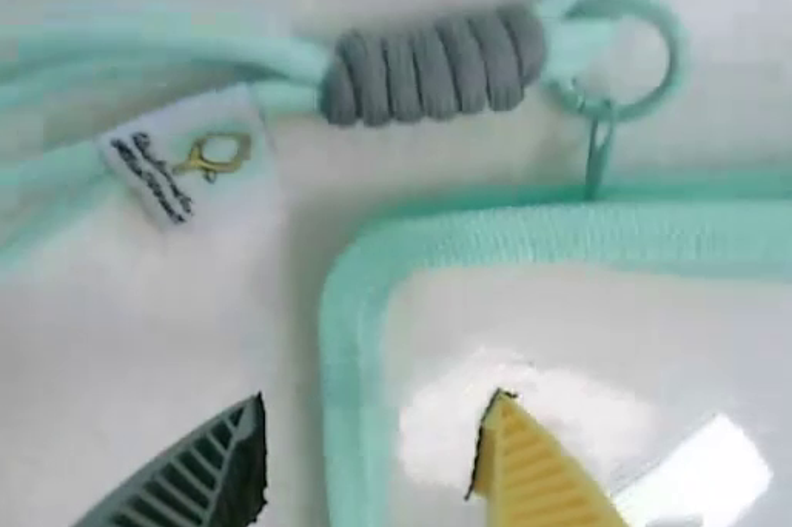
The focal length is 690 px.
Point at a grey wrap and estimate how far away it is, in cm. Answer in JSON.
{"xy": [438, 65], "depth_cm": 13.6}
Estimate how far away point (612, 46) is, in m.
0.140
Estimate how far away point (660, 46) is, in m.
0.138
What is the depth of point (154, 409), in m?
0.164
